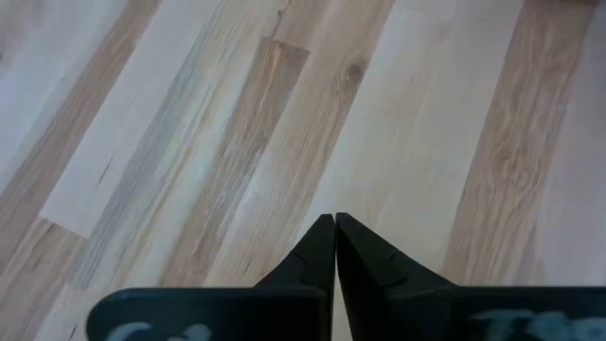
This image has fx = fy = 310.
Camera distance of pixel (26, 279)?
204 millimetres

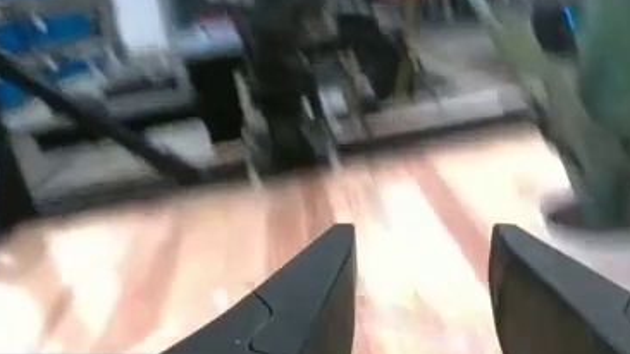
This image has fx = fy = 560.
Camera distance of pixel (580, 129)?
316 millimetres

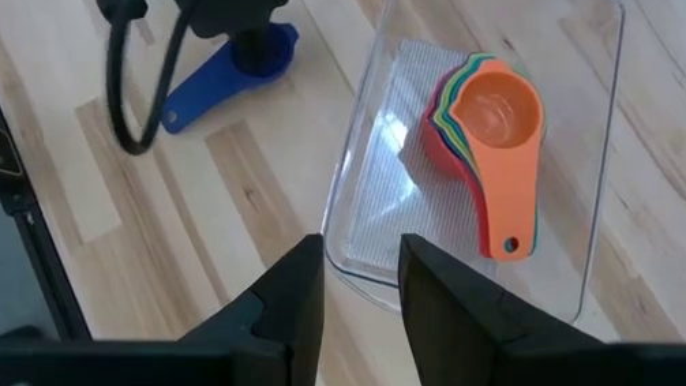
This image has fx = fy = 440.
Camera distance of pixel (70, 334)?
330 millimetres

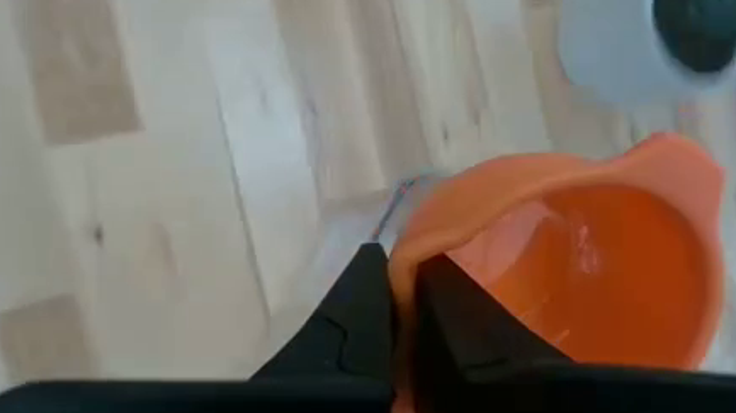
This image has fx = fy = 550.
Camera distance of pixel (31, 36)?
261 millimetres

